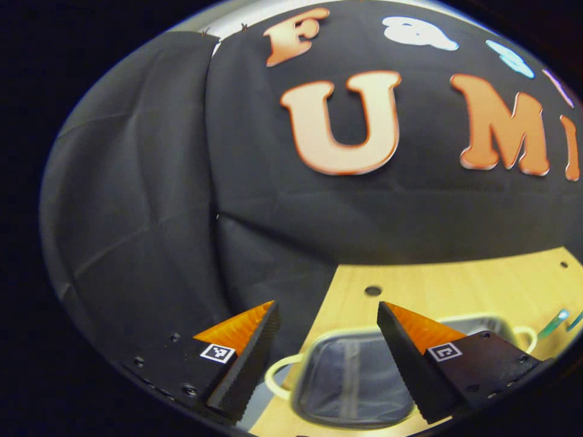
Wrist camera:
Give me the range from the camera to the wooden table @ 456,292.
about 36.5 cm

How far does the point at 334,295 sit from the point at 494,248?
about 56.0 cm

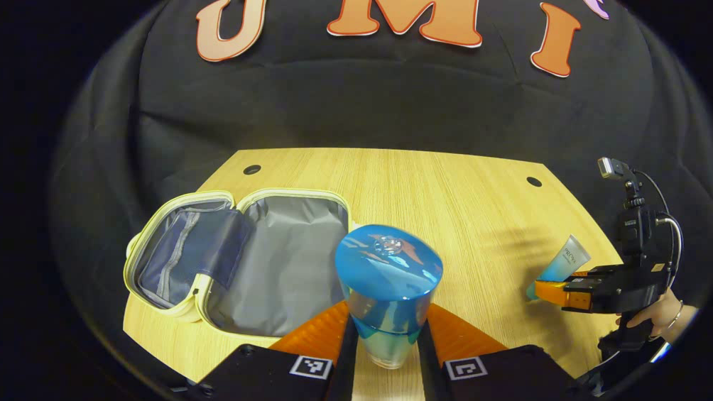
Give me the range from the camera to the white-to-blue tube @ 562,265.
about 17.9 cm

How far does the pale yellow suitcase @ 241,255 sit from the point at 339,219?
about 19.4 cm

